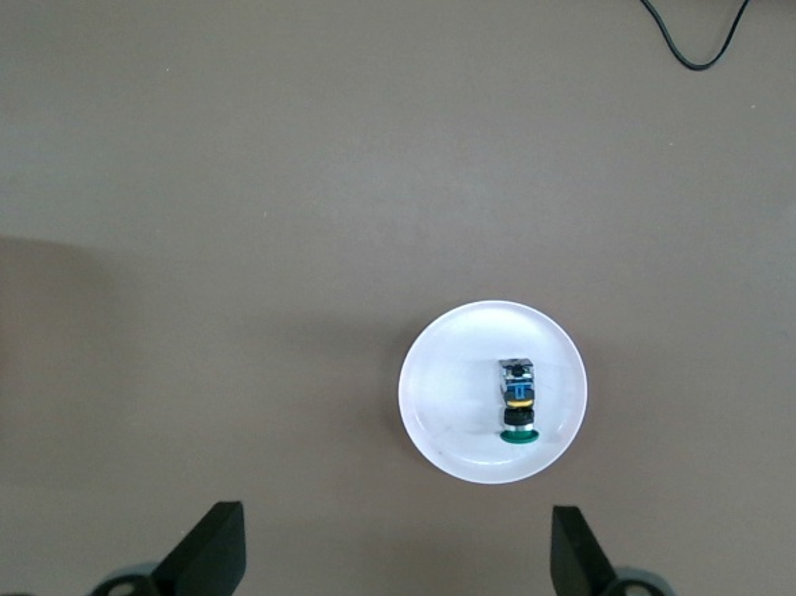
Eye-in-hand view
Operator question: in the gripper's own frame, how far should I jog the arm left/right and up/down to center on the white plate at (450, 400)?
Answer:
Right: 2.8 centimetres and down: 5.6 centimetres
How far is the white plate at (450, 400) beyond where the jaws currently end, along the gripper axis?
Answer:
36.2 centimetres
